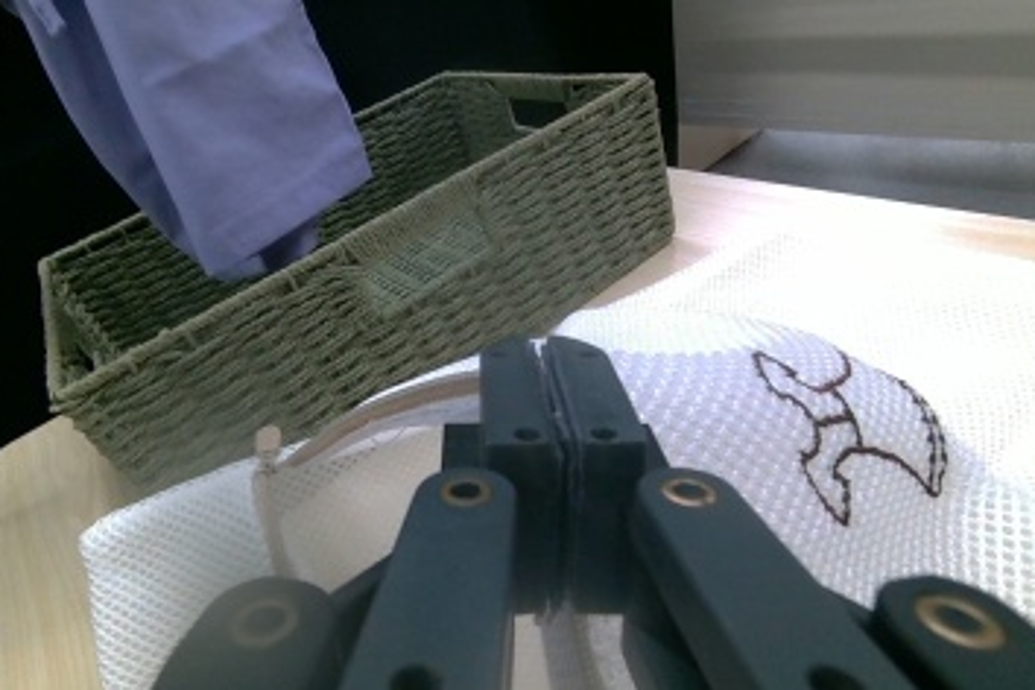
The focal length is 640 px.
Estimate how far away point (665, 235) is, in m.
0.452
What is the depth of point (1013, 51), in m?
1.091
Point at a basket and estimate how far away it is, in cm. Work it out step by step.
Pixel: (507, 211)
Edges: (51, 396), (656, 131)
Size in the image = sqrt((656 - 51)^2 + (396 - 131)^2) = 660 px
Actual size: about 37.2 cm
Distance = focal length * actual size / size in the image = 640 * 37.2 / 660 = 36.1 cm
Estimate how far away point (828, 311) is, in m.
0.343
